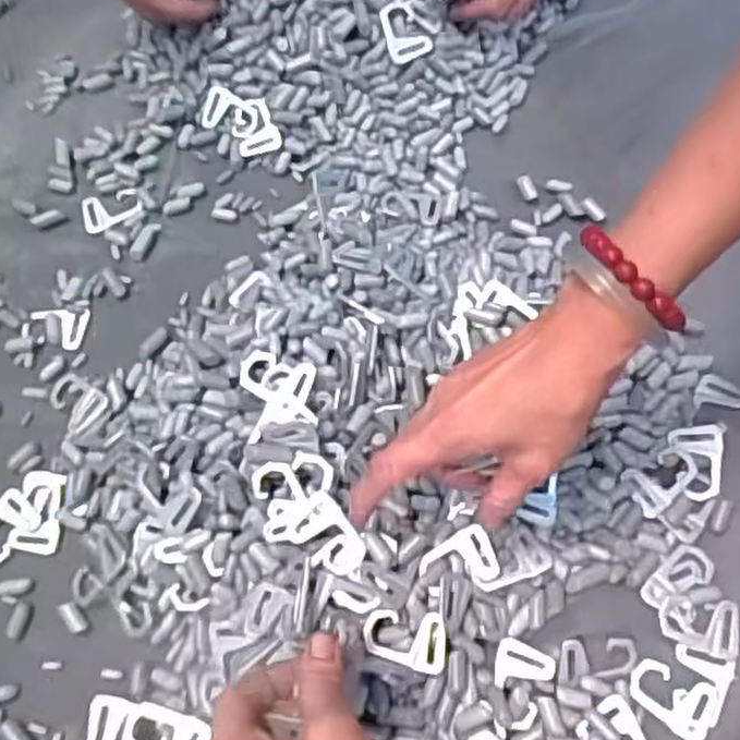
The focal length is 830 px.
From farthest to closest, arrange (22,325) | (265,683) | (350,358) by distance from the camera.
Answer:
(22,325)
(350,358)
(265,683)

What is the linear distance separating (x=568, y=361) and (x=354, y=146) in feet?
0.93

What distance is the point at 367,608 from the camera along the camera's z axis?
1.412 ft

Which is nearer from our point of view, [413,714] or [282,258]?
[413,714]

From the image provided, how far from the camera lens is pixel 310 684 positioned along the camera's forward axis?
35.7 centimetres

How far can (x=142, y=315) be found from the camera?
543 mm

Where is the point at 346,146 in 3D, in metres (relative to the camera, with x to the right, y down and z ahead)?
(-0.017, -0.158, 0.584)

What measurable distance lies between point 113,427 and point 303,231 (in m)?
0.18

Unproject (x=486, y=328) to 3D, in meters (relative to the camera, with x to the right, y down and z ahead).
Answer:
(0.072, -0.025, 0.508)

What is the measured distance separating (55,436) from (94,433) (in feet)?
0.11

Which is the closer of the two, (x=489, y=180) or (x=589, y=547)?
(x=589, y=547)

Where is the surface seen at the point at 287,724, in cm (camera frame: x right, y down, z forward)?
(-3.6, 15.4, 36.3)

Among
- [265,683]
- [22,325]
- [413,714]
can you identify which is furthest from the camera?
[22,325]

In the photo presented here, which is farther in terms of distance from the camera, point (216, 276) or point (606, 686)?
point (216, 276)

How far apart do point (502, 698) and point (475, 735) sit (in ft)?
0.07

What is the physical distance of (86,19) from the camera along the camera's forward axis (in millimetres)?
640

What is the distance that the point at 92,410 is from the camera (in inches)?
19.95

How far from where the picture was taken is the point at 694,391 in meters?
0.50

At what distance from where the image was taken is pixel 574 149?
565mm

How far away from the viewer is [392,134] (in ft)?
1.89

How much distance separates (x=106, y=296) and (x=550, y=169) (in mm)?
310

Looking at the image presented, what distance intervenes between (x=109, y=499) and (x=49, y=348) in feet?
0.39

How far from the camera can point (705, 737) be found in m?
0.42
